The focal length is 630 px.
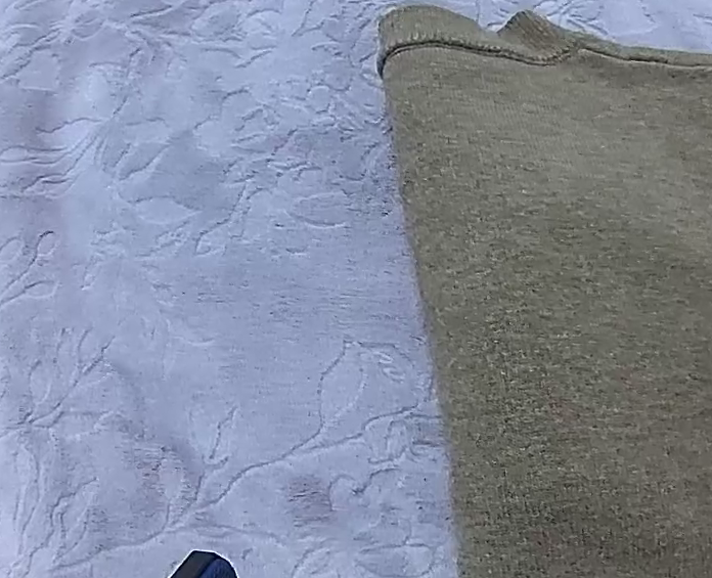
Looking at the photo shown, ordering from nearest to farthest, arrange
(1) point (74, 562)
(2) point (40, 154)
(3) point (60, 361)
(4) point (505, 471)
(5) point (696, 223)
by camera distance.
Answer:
(4) point (505, 471)
(5) point (696, 223)
(1) point (74, 562)
(3) point (60, 361)
(2) point (40, 154)

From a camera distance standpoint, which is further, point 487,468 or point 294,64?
point 294,64

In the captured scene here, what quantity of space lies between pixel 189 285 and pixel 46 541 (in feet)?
0.427

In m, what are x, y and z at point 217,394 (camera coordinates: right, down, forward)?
(-0.057, 0.041, 0.252)

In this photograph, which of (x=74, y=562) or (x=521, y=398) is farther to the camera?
(x=74, y=562)

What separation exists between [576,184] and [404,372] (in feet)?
0.312

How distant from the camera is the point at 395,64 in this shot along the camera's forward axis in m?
0.252

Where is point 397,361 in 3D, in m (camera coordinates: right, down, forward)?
(0.016, 0.028, 0.242)

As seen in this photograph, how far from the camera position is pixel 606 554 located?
16.4cm

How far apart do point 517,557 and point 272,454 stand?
0.107 m

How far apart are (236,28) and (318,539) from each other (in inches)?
10.21

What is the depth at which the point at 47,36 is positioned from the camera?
1.148 ft

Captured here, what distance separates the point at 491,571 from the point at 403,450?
0.066m

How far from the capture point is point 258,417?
245 mm

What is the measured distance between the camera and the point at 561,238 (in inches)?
7.88

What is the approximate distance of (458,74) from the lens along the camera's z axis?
244mm

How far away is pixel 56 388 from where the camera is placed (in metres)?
0.266

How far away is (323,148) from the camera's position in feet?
0.921

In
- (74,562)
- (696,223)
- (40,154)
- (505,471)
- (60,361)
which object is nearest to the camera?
(505,471)

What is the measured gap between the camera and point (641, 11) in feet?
0.924

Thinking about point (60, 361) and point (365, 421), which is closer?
point (365, 421)

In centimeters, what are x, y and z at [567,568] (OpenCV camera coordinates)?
(6.0, 8.2, 16.4)

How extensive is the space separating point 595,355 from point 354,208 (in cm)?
12.4
